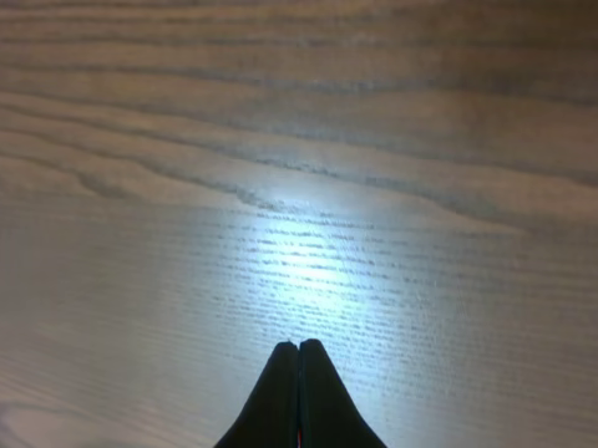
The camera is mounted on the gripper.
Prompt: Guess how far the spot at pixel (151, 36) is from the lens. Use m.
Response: 0.167 metres.

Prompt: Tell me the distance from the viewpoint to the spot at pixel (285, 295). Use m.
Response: 0.196 metres.

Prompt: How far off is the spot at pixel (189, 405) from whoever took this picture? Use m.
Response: 0.251 metres.

